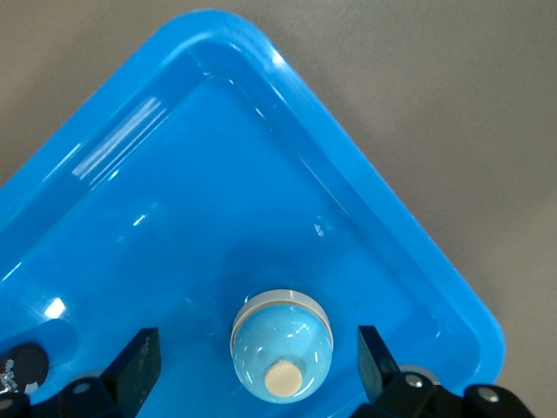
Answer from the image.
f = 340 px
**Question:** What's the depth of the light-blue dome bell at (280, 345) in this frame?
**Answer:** ~0.184 m.

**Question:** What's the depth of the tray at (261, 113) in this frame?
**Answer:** ~0.190 m.

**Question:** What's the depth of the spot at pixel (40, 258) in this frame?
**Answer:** ~0.205 m.

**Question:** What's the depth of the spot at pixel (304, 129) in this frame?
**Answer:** ~0.165 m.

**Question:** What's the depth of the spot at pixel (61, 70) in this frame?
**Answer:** ~0.188 m.

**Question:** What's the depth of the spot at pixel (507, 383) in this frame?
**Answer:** ~0.230 m.

